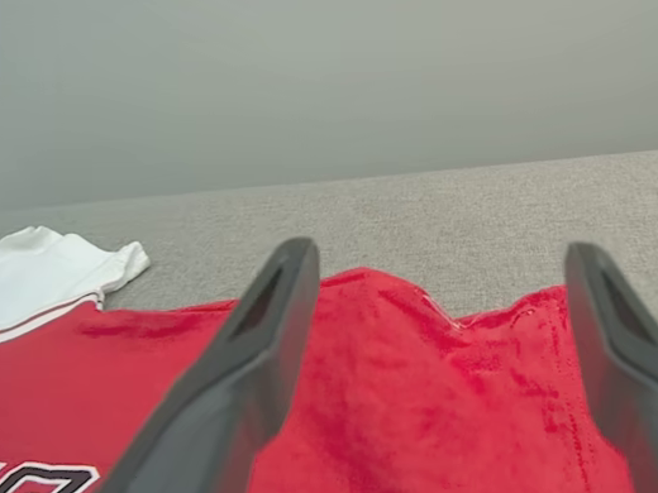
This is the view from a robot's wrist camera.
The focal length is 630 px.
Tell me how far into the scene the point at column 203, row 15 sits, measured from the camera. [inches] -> 25.3 in.
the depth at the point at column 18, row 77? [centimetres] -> 75.6 cm.
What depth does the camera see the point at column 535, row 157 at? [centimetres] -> 63.7 cm.
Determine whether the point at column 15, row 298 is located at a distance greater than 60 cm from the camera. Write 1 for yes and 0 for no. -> 0
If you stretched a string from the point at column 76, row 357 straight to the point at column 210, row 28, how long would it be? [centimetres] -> 41.4 cm.
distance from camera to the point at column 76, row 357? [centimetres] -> 34.3 cm.
